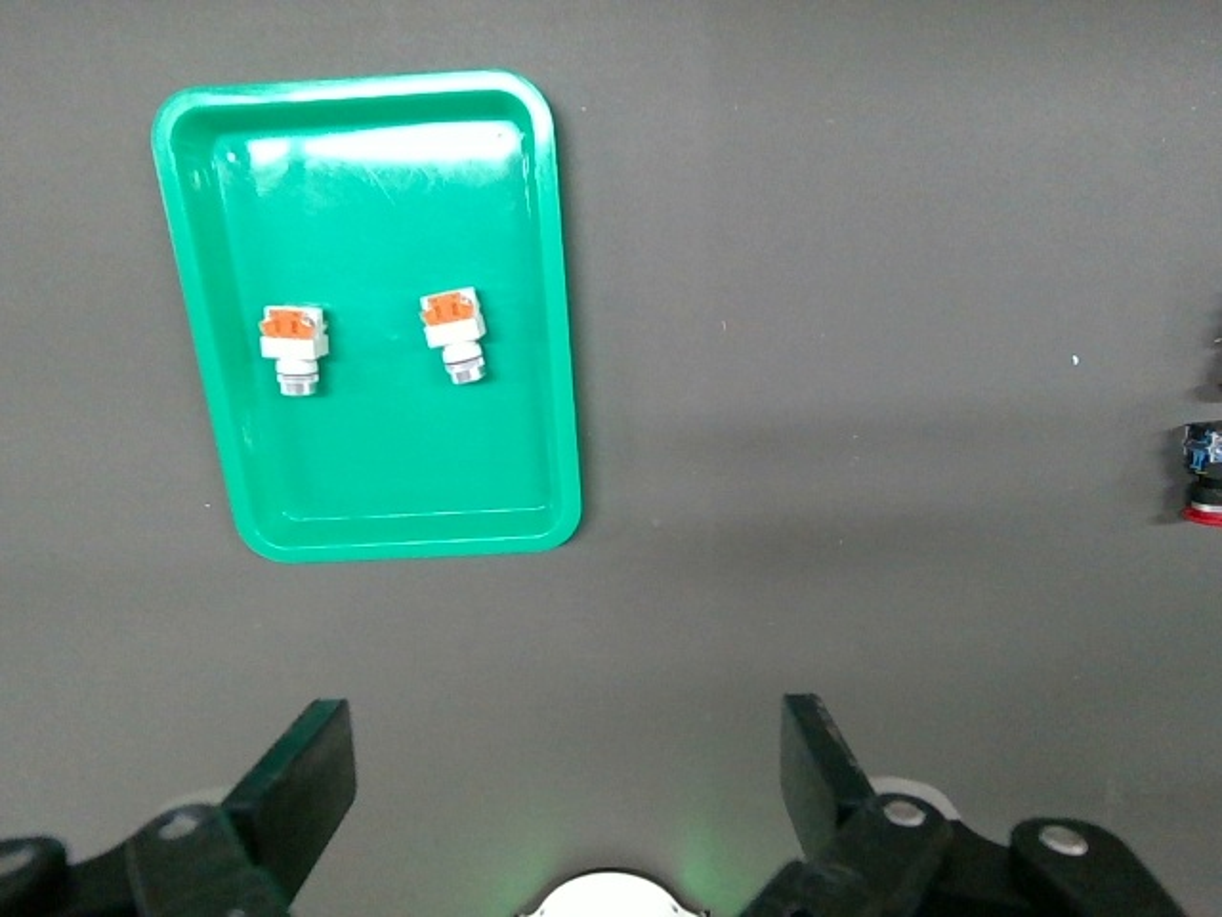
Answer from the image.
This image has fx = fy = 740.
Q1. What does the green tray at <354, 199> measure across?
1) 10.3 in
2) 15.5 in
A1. 1)

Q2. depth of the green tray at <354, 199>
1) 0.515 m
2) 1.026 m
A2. 1)

